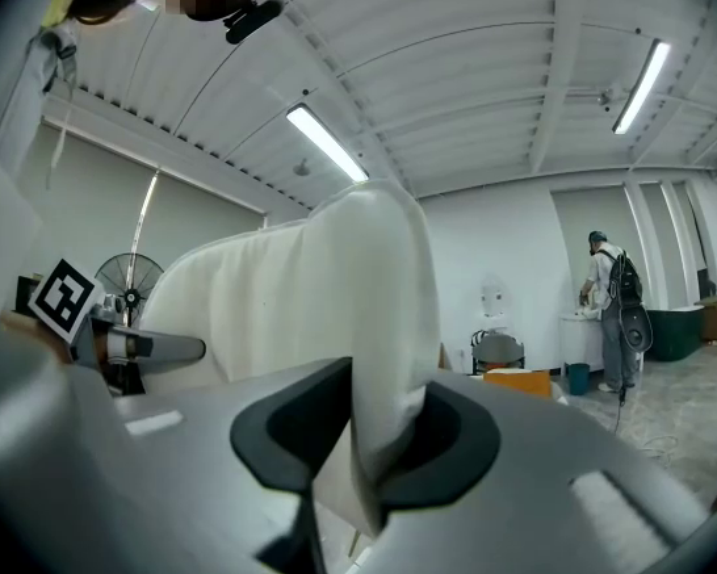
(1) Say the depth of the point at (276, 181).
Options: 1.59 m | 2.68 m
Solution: 2.68 m
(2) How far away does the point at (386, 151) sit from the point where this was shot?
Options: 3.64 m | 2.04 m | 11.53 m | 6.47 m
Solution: 2.04 m
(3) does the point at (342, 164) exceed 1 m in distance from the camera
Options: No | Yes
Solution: Yes
